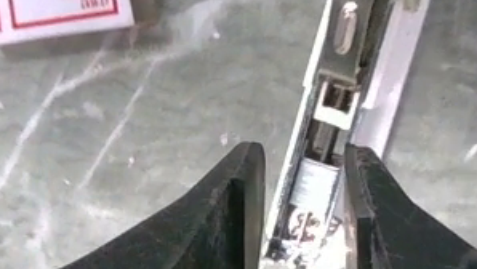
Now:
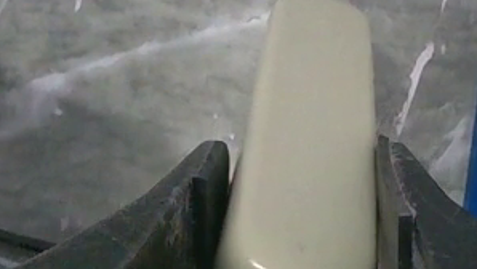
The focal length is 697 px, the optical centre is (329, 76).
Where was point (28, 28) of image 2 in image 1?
out of view
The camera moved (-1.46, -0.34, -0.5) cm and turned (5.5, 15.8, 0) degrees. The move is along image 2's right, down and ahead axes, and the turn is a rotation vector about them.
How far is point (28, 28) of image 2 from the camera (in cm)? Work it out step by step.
In image 1: out of view, so can't triangulate
Depth by eye ≈ 22.3 cm
